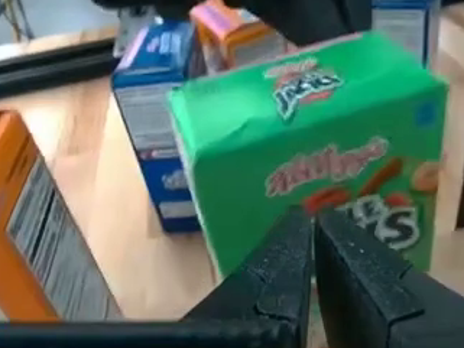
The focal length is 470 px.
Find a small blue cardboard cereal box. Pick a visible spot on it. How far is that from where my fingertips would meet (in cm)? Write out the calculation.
Where the fingertips would meet: at (312, 224), depth ≈ 11.0 cm
Small blue cardboard cereal box: at (164, 59), depth ≈ 25.9 cm
Ahead = object depth − fingertip depth = 25.9 − 11.0 = 14.9 cm
Right of the fingertips ≈ -6.8 cm
Down from the fingertips ≈ -6.5 cm
Straight-line distance = √(ahead² + right² + down²) = √(14.9² + (-6.8)² + (-6.5)²) = 17.6 cm
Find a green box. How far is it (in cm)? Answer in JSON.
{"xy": [311, 130], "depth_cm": 11.7}
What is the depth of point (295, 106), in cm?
12.0
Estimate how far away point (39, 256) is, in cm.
13.5
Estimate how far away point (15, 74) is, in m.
0.551
